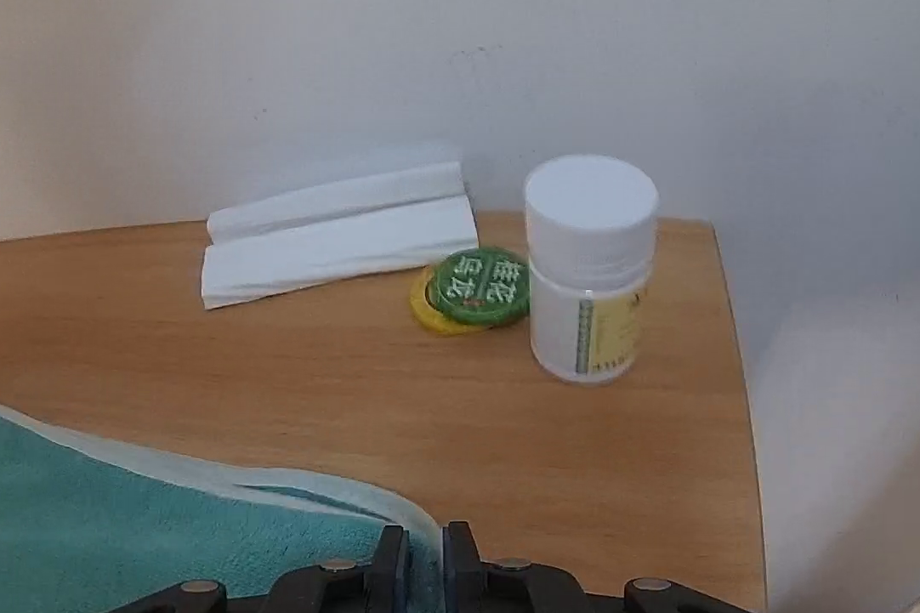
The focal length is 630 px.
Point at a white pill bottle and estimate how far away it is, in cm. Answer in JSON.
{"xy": [589, 264], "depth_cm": 16.3}
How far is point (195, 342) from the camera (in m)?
0.239
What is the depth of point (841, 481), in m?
0.357
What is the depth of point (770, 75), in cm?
19.2
